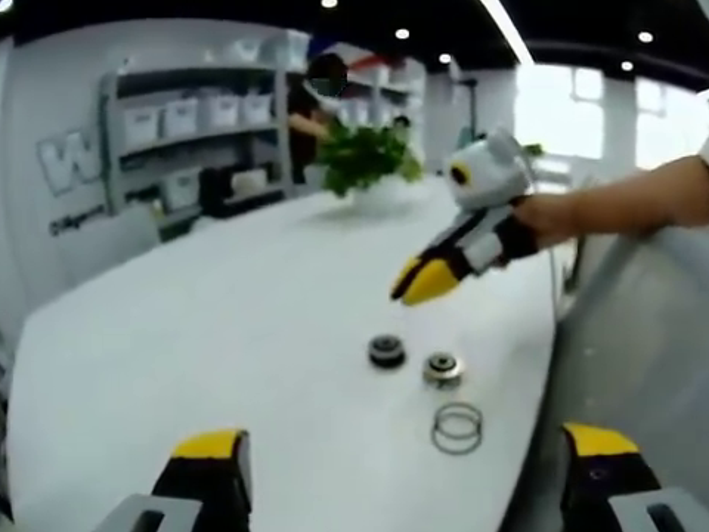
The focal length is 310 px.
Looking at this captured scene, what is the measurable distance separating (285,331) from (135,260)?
2.619 feet

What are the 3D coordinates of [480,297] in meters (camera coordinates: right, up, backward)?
(0.192, -0.048, -0.453)

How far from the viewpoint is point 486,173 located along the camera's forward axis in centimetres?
26.7

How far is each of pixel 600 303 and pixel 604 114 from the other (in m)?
5.307

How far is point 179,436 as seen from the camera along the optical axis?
254mm

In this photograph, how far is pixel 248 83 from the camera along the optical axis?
7.966ft

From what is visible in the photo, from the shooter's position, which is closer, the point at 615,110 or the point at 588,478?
the point at 588,478

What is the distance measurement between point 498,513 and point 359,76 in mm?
4104

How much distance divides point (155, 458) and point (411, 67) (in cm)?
513.4

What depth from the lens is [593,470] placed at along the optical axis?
0.187ft

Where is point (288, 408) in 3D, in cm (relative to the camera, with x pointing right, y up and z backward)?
(-7.0, -14.2, -29.1)

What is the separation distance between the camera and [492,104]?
4.537m

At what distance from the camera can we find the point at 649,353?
169 mm

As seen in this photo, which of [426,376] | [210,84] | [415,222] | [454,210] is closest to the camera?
[426,376]

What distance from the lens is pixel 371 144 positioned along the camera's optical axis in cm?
90.3

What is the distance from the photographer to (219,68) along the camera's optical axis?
6.147ft

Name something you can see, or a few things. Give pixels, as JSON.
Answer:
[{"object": "bright window", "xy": [573, 101]}]

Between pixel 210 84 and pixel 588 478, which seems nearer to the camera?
pixel 588 478
